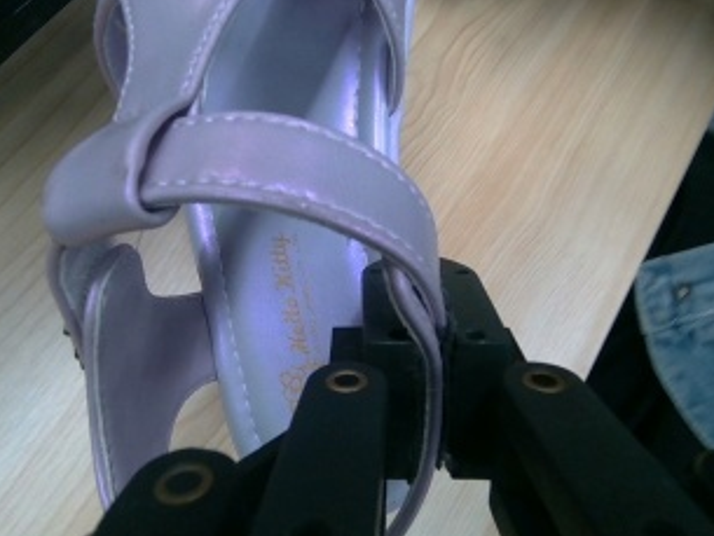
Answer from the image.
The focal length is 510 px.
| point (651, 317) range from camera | 286 millimetres |
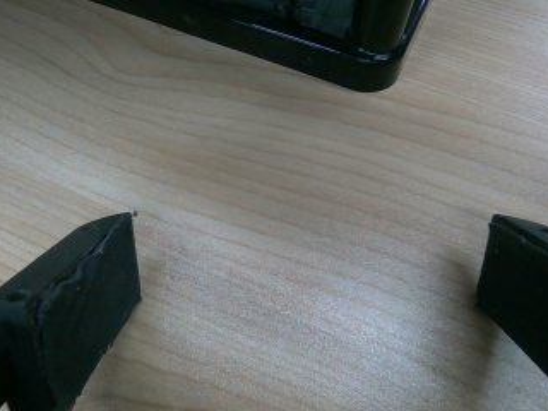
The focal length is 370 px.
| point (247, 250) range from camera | 105 millimetres |
